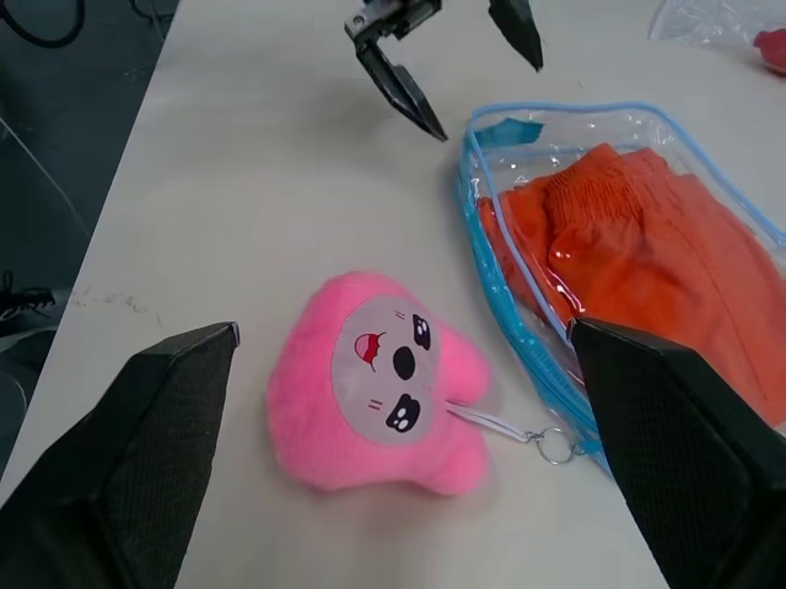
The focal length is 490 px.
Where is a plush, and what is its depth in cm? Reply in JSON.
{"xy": [370, 371], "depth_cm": 17.1}
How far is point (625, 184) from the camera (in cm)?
29.0
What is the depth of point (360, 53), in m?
0.296
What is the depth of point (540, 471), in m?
0.219
